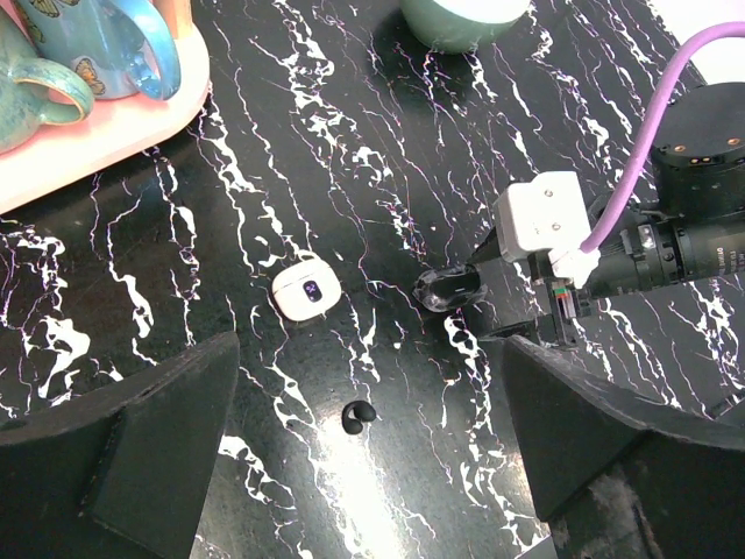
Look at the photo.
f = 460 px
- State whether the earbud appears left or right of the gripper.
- From what I can see, left.
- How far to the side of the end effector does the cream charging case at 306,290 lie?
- About 0.054 meters left, I think.
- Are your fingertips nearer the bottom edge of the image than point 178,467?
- No.
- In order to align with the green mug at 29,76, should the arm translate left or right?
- Going by the photo, left.
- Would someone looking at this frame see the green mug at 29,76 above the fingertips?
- Yes.
